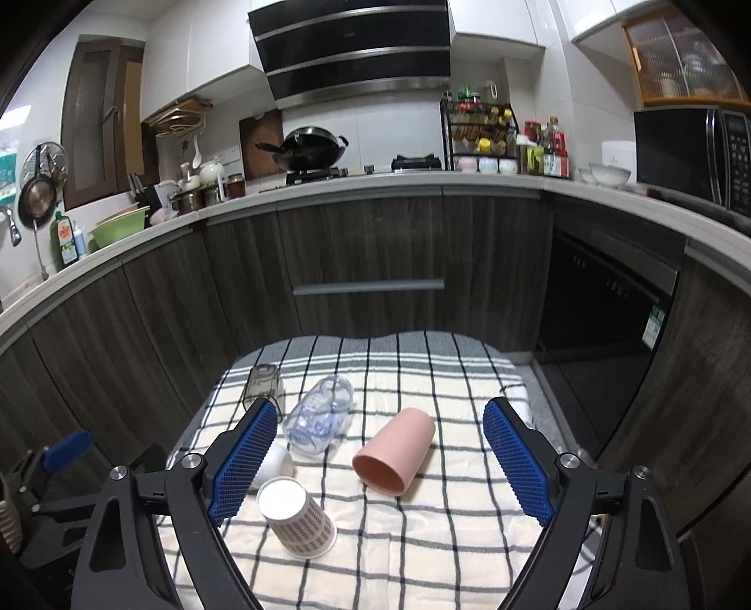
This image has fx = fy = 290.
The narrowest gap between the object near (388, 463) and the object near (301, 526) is 7.6 cm.
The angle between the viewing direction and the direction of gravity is 65 degrees.
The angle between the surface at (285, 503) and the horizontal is 5 degrees.
